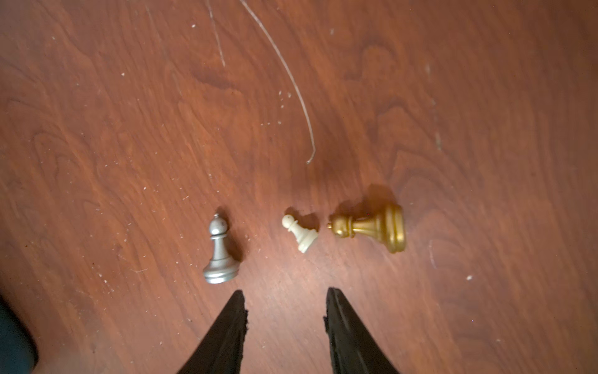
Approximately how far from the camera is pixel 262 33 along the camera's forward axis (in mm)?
122

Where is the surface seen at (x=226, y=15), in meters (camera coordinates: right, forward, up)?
(-0.038, 0.126, 0.094)

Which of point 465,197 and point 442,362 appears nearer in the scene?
point 465,197

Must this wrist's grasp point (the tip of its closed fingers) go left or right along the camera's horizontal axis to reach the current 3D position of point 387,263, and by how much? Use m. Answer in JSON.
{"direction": "right", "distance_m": 0.060}

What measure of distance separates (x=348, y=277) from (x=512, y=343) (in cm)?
9.6

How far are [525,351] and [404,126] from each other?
13.9 centimetres

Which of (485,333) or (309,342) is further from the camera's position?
(309,342)

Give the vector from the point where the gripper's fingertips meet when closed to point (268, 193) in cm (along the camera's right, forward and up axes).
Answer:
(-1.5, 4.5, 4.5)

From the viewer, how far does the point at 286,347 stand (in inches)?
6.34

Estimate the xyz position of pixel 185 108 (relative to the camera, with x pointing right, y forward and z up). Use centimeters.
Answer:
(-7.1, 14.4, 4.8)

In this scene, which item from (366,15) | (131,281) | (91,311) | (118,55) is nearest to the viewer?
(366,15)

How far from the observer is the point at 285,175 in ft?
0.44

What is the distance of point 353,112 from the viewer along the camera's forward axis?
0.12m

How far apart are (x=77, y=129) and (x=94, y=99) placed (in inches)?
1.29

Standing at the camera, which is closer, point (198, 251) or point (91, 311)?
point (198, 251)

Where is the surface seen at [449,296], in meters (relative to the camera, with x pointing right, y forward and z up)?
(0.095, 0.124, -0.062)

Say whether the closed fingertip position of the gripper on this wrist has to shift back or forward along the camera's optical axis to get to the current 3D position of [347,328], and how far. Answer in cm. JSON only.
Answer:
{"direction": "back", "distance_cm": 2.5}

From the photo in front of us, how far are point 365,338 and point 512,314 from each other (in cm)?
11.6

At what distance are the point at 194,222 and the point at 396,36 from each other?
0.554 ft

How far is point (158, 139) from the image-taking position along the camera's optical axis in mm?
155

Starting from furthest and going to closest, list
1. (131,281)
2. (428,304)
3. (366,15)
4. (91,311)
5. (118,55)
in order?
(91,311) > (131,281) > (118,55) > (428,304) > (366,15)

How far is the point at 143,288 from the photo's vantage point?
19.0 cm

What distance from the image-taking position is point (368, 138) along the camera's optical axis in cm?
11.9

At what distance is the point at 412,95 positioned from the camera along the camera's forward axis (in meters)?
0.11

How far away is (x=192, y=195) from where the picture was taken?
0.16 metres

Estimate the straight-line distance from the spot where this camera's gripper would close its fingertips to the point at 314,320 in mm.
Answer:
70

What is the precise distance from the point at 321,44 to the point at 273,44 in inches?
1.10
